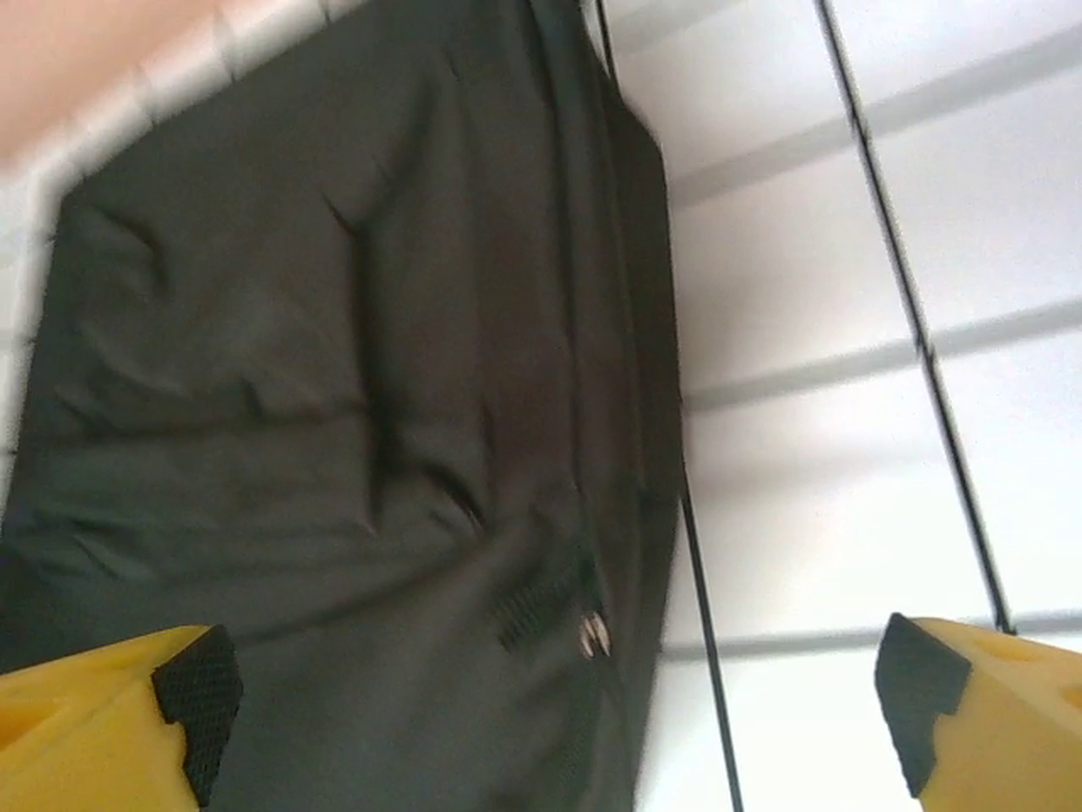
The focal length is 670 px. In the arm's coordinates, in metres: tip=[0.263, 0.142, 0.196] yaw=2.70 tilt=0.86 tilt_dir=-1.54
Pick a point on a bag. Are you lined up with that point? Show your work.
Bag: at (338, 373)
Where the gripper would land, going straight down: (785, 618)
Offset right in the picture ≈ -0.134 m
Offset up in the picture ≈ 0.092 m
Picture right, in the arm's axes = (cos(yaw), sin(yaw)) = (cos(2.70), sin(2.70)) = (-0.904, 0.427)
Picture up, in the arm's axes = (-sin(yaw), cos(yaw)) = (-0.427, -0.904)
Move = offset right × picture right + offset up × picture up = -0.134 × (-0.904, 0.427) + 0.092 × (-0.427, -0.904) = (0.082, -0.140) m
Target = tip + move = (0.263, 0.142) + (0.082, -0.140) = (0.345, 0.002) m
Length of the move = √(0.082² + (-0.140)²) = 0.162 m
Lined up (within 0.02 m)? 0.162 ≥ 0.02, so no
